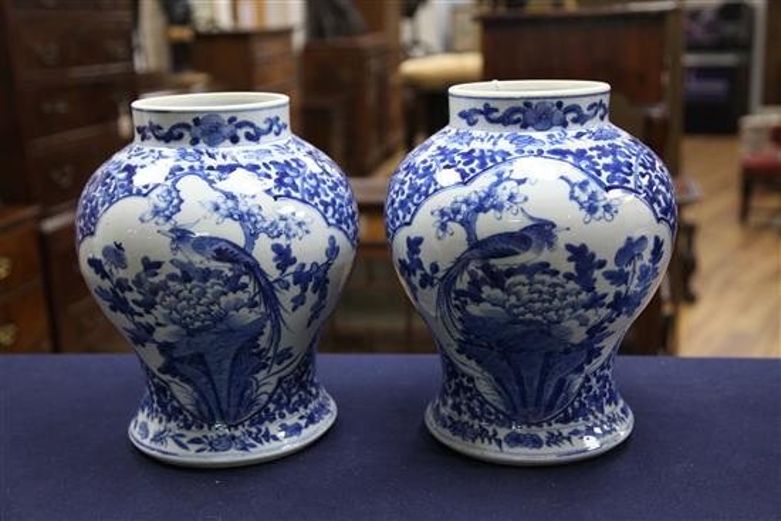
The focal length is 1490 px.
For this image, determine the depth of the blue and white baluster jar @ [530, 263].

~4.1 feet.

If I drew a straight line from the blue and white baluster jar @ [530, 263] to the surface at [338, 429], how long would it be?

~1.0 feet.

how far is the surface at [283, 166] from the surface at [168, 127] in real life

~0.4 feet.

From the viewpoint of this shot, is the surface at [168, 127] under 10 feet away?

Yep.

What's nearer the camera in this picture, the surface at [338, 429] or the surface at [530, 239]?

The surface at [530, 239].

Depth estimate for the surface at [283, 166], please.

~4.3 feet.

